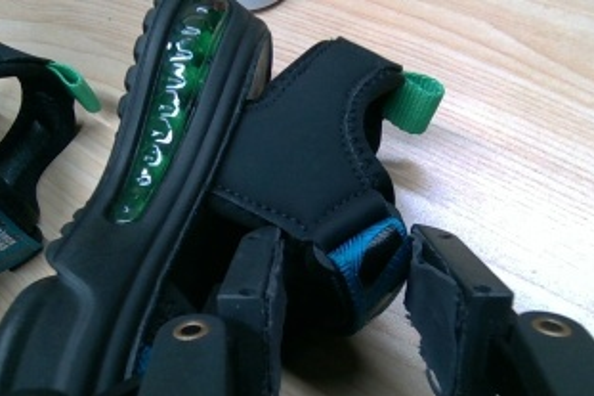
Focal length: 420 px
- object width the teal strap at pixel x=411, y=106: 0.015 meters
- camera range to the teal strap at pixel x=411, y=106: 0.136 meters
